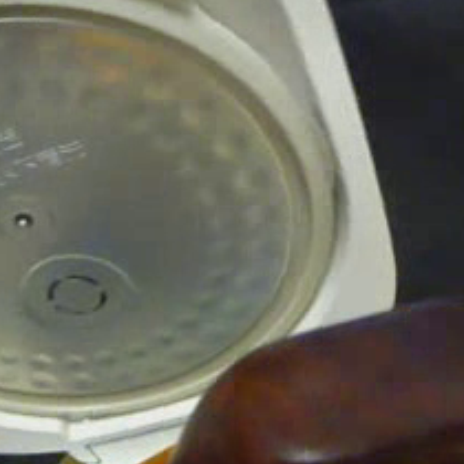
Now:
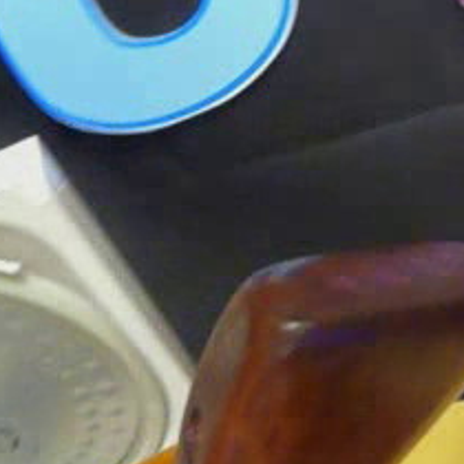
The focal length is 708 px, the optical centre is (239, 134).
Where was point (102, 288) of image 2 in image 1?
[305, 47]
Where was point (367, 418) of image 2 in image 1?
on the gripper
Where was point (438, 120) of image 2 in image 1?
out of view
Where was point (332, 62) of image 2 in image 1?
out of view
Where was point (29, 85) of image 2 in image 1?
out of view
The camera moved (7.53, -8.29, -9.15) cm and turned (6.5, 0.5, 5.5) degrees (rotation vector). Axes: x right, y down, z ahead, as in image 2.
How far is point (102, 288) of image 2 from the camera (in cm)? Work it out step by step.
Match in image 1: (305, 47)
Lens distortion: too large to triangulate
Estimated depth ≈ 29.8 cm
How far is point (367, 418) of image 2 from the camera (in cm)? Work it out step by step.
Match in image 1: it moves with the camera, so can't triangulate
Estimated depth ≈ 6.7 cm
